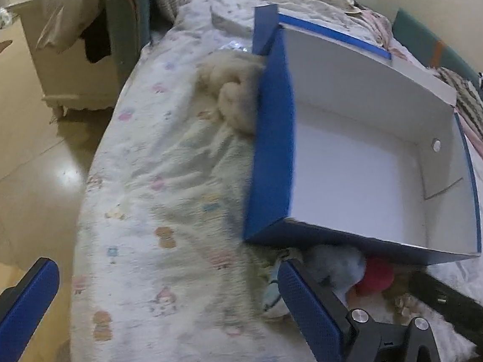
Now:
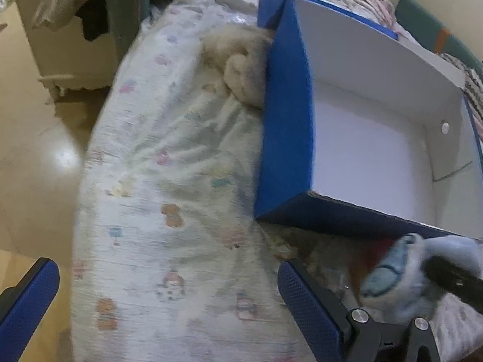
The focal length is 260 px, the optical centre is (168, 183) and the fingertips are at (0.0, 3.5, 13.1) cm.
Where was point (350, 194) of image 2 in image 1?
[327, 220]
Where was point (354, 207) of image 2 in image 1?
[331, 231]
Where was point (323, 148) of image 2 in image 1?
[309, 173]
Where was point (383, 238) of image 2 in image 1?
[366, 258]
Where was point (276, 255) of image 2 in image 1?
[262, 276]
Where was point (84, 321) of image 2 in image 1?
[83, 332]
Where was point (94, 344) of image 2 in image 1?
[90, 353]
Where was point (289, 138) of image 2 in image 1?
[274, 166]
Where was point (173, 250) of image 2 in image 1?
[165, 270]
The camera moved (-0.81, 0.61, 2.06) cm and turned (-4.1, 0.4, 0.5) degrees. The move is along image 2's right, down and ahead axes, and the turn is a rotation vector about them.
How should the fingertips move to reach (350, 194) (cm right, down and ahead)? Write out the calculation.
Same point in image 1: (327, 220)
Lens distortion: too large to triangulate
Estimated depth ≈ 26.0 cm
Right of the camera ≈ 22.1 cm
Down from the camera ≈ 1.4 cm
From the fingertips = (right, down, depth) - fingertips = (22.1, 1.4, 26.0) - (0.0, 3.5, 13.1) = (22.1, -2.1, 12.9) cm
Would the fingertips close on that exact spot? no
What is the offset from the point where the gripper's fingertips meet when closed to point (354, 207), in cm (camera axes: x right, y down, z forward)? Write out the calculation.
Same point in image 1: (331, 231)
Lens distortion: too large to triangulate
Estimated depth ≈ 14.6 cm
Right of the camera ≈ 12.8 cm
Down from the camera ≈ 1.7 cm
From the fingertips = (right, down, depth) - fingertips = (12.8, 1.7, 14.6) - (0.0, 3.5, 13.1) = (12.8, -1.8, 1.5) cm
Would the fingertips close on that exact spot? no
